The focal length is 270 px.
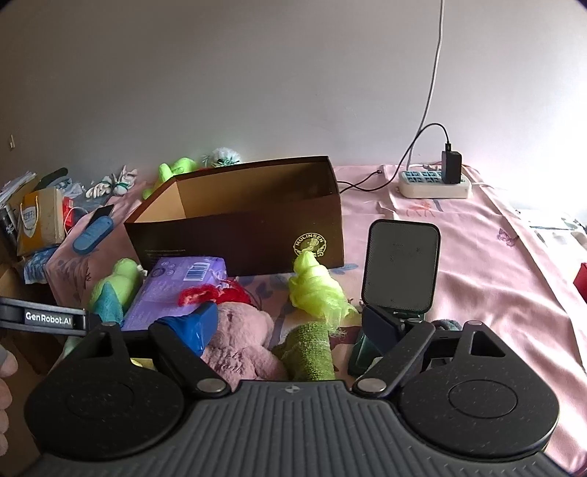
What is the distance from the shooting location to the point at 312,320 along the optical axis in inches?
12.34

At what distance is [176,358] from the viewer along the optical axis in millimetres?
67

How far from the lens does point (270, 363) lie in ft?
0.751

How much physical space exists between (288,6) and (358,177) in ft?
1.738

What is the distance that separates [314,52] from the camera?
0.617 metres

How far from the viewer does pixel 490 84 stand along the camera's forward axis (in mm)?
551

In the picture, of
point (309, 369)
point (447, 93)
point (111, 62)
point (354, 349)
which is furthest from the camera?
point (111, 62)

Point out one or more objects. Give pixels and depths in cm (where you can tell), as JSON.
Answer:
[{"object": "green sock", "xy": [308, 349], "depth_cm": 22.8}, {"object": "purple pack", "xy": [176, 286], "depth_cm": 29.5}, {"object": "green plush", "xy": [117, 279], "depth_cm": 31.6}, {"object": "lime mesh sponge", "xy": [316, 290]}, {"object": "pink plush", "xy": [239, 349], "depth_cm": 23.2}, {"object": "stand", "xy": [400, 272], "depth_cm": 24.2}]

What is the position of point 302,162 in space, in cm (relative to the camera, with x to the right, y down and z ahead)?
(1.7, -14.7, 51.4)

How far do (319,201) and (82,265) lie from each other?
1.862 feet

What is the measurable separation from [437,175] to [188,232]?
1.784ft

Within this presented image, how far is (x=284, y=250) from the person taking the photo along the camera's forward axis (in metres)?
0.368

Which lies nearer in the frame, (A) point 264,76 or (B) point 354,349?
(B) point 354,349

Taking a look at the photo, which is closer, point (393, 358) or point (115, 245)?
point (393, 358)

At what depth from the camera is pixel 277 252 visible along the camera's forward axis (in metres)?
0.370

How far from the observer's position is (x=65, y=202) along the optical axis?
70.5 centimetres

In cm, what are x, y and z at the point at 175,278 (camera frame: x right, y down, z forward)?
(-14.3, 4.8, 30.8)

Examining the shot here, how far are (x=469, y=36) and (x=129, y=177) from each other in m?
1.228
